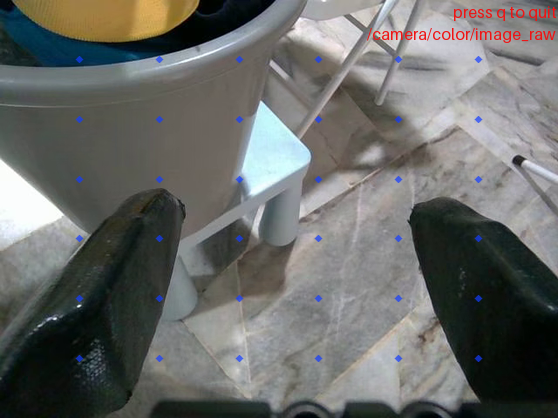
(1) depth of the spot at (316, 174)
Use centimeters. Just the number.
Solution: 91.6
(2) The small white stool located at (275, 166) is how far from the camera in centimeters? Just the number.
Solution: 54.4
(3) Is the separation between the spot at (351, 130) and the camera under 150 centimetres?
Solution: Yes
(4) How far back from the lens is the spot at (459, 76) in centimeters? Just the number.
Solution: 120.8
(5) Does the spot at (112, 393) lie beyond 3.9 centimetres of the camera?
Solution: Yes
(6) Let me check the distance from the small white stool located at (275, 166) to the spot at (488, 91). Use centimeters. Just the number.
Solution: 102.5
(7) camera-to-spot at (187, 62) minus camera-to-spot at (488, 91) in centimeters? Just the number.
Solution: -101.1
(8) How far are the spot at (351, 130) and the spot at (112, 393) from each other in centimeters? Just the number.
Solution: 100.0
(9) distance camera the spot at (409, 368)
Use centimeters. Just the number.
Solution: 72.5
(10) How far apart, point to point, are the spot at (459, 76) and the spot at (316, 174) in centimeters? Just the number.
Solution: 69.8
